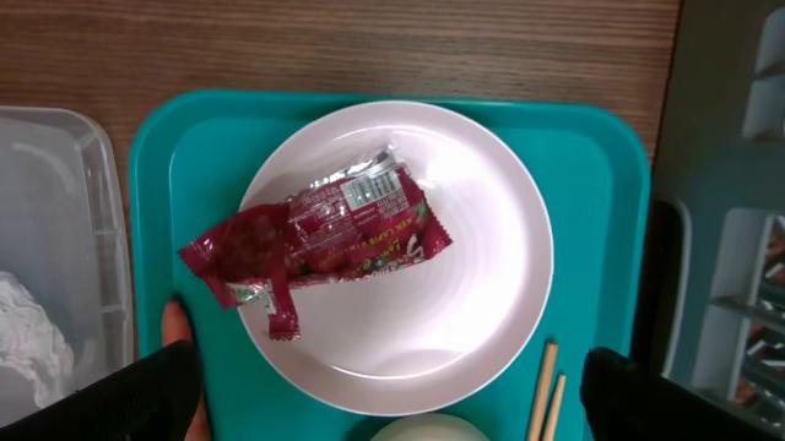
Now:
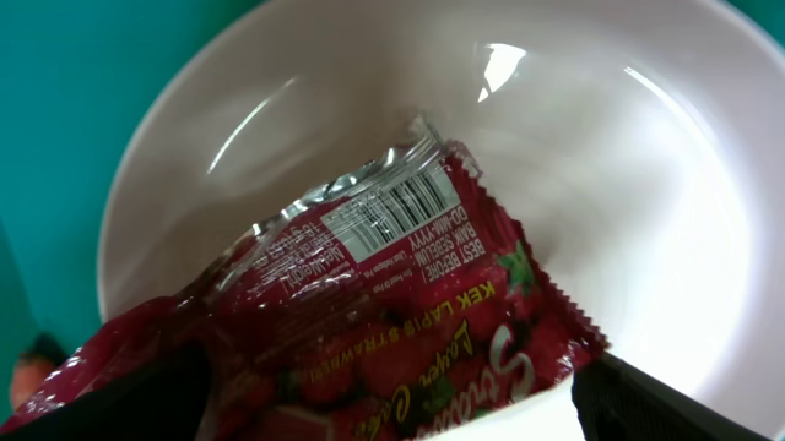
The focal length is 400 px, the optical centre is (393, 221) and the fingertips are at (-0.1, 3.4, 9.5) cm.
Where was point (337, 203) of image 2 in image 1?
[349, 179]
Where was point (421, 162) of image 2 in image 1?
[386, 168]
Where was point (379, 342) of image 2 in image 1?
[356, 247]
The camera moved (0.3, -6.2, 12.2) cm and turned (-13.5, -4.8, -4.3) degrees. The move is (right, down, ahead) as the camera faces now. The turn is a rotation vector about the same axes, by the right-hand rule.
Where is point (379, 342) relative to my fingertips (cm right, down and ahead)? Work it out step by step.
Match in image 1: (356, 247)
Lens distortion: small
Corrected for the turn = (356, 247) rotated by (13.5, 4.8, 4.3) degrees = (391, 151)
Shift in y = 151 - 342 = -191 px
Pixels from centre = 151 - 221 = -70 px
Depth = (focal length × move down - pixels from centre × move ahead) / shift = (400 × (-6.2) - (-70) × 12.2) / (-191) = (-2480 - (-854)) / (-191) = -1626 / (-191) = 8.5 cm
Right of the camera = (x - centre x) × depth / focal length = (379 - 393) × 8.5 / 400 = -0.3 cm
Down from the camera = (y - centre y) × depth / focal length = (342 - 221) × 8.5 / 400 = 2.6 cm
From the fingertips = (right, down, depth) - fingertips = (-0.3, 2.6, 8.5) - (-0.1, 3.4, 9.5) = (-0.2, -0.8, -1.0) cm
Would closing now pinch that exact spot? maybe
